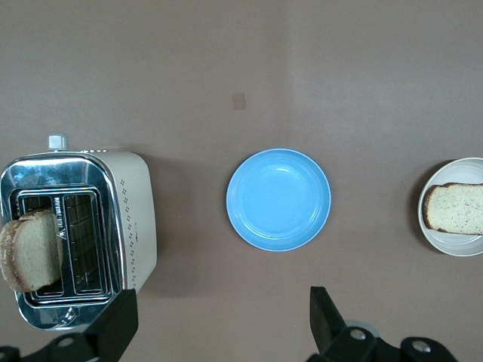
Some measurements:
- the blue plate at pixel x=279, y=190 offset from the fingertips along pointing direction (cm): 40.5
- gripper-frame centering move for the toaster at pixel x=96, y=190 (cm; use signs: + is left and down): [+18.5, -3.5]
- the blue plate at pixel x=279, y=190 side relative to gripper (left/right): right
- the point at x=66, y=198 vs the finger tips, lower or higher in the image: higher
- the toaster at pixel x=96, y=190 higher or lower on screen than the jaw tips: higher
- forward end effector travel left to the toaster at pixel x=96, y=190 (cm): 22.3
